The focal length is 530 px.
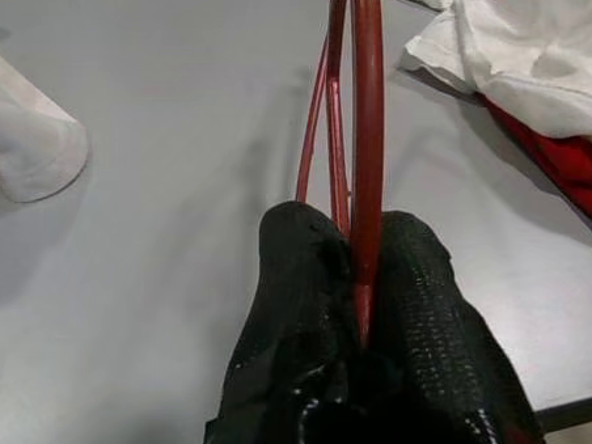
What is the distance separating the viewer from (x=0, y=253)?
7.95 inches

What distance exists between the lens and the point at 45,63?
1.083ft

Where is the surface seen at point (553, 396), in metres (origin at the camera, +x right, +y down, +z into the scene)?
(0.082, 0.055, 0.172)

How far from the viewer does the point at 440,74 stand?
0.329 meters

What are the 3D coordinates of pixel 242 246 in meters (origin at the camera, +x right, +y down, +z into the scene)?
(-0.021, 0.010, 0.213)

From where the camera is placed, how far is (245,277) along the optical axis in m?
0.200

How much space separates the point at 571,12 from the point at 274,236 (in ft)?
0.964

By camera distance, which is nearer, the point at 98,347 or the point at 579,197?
the point at 98,347

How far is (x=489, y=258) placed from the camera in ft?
0.715

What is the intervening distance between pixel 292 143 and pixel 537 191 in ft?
0.404

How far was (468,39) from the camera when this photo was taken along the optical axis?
0.323m

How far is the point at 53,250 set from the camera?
20.5 centimetres

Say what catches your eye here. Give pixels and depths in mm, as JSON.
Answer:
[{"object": "white-and-red clothes", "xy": [570, 47], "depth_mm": 285}]

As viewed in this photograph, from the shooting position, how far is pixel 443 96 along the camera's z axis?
0.328 meters

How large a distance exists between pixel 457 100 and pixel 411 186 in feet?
0.345

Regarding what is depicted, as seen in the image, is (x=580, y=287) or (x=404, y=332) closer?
(x=404, y=332)

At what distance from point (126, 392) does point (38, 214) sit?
3.80 inches

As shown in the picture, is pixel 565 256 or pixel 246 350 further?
pixel 565 256
